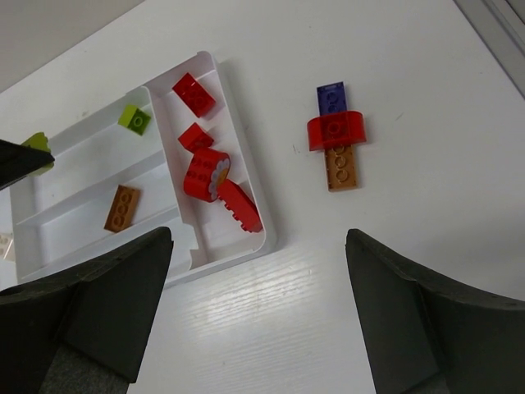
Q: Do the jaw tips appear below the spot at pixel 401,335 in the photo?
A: No.
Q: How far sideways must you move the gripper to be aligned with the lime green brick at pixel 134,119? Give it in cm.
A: Probably 18.1 centimetres to the left.
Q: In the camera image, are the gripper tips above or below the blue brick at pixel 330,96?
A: The gripper tips appear below the blue brick at pixel 330,96 in the camera image.
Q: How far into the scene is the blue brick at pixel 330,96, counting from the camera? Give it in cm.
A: 37.8 centimetres or so.
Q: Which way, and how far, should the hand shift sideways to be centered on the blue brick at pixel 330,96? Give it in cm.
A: Best guess: 7.6 centimetres to the right.
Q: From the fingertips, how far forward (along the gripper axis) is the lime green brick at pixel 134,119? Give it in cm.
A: About 27.7 centimetres.
